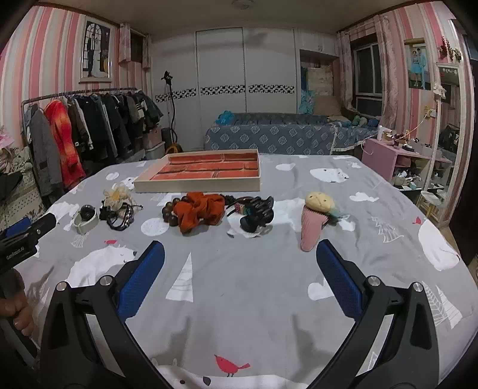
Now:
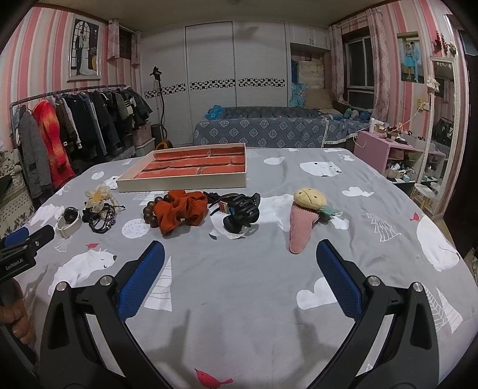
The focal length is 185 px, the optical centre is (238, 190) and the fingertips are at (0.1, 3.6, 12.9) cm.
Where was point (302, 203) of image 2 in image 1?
[313, 206]
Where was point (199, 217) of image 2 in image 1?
[217, 217]
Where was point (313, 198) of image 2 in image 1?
[322, 202]
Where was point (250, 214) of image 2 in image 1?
[265, 215]
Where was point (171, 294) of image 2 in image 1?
[192, 287]
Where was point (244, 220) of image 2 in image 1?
[260, 221]
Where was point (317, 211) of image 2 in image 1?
[326, 214]
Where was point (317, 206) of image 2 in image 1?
[326, 209]
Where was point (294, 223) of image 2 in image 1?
[305, 224]
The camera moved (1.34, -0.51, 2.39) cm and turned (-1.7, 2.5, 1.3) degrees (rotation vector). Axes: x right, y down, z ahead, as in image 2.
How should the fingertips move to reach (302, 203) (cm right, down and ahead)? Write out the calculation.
Same point in image 1: (313, 206)
Lens distortion: small
Without the rotation = (313, 206) rotated by (1.7, -2.5, -1.3) degrees = (304, 199)
Parallax in y = 199 - 203 = -4 px, too small to triangulate
Depth by eye ~ 27.2 cm
Right of the camera ~ 9.8 cm
Down from the camera ~ 1.9 cm
From the fingertips = (right, down, depth) - fingertips = (9.8, 1.9, 27.2) - (0.1, 3.6, 12.9) = (9.7, -1.7, 14.3) cm
Between the fingers? no
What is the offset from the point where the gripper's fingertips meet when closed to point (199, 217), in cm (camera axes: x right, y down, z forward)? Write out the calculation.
Same point in image 1: (217, 217)
Lens distortion: too large to triangulate
Depth by eye ~ 28.7 cm
Right of the camera ~ -6.3 cm
Down from the camera ~ 4.3 cm
From the fingertips = (right, down, depth) - fingertips = (-6.3, 4.3, 28.7) - (0.1, 3.6, 12.9) = (-6.4, 0.7, 15.8) cm
Between the fingers? no
